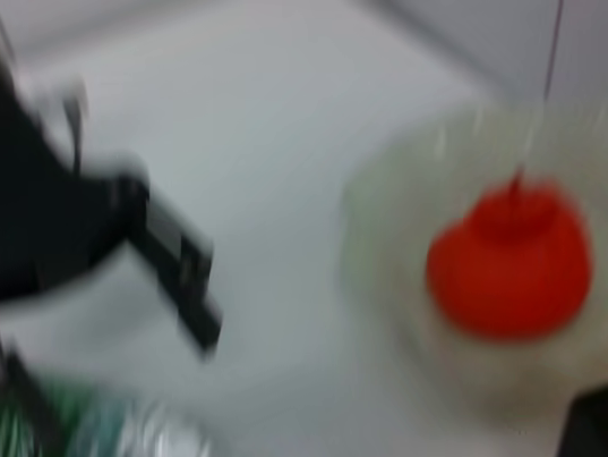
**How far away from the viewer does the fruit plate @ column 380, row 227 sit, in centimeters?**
about 42.5 centimeters

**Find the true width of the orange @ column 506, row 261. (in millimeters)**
about 87 millimeters

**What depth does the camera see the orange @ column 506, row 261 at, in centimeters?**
about 36.1 centimeters

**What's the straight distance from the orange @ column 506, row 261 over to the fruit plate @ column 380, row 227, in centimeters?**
about 8.6 centimeters

